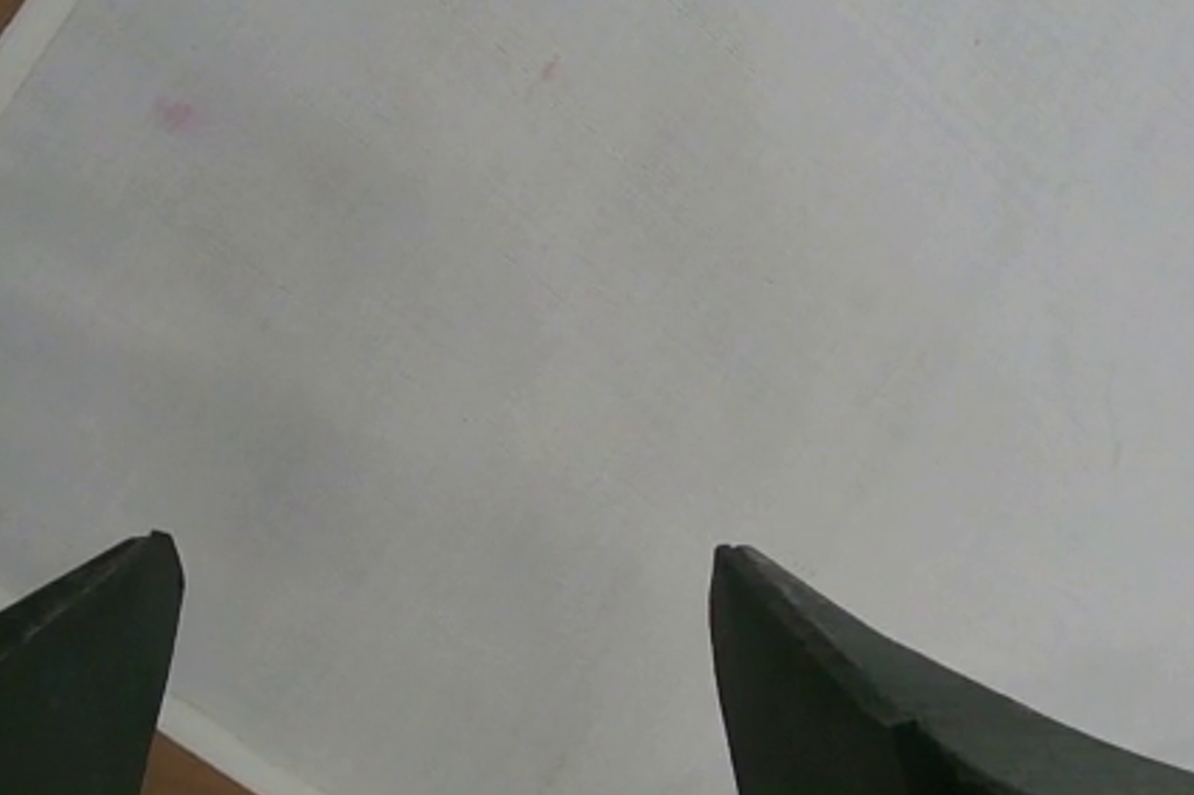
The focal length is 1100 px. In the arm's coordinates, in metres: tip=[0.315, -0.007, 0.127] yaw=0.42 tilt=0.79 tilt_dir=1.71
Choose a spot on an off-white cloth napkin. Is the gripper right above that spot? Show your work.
Off-white cloth napkin: at (554, 153)
Spot straight below the gripper: (330, 449)
Gap right in the image ~ 0.055 m
Gap up in the image ~ 0.071 m
Image right, in the arm's axes = (cos(yaw), sin(yaw)) = (cos(0.42), sin(0.42)) = (0.913, 0.408)
Image up, in the arm's axes = (-sin(yaw), cos(yaw)) = (-0.408, 0.913)
Move = gap right * image right + gap up * image up = 0.055 * (0.913, 0.408) + 0.071 * (-0.408, 0.913) = (0.021, 0.087) m
Target = tip + move = (0.315, -0.007) + (0.021, 0.087) = (0.336, 0.080) m
Length of the move = sqrt(0.021**2 + 0.087**2) = 0.089 m
Lined up (within 0.02 m)? 0.089 >= 0.02, so no
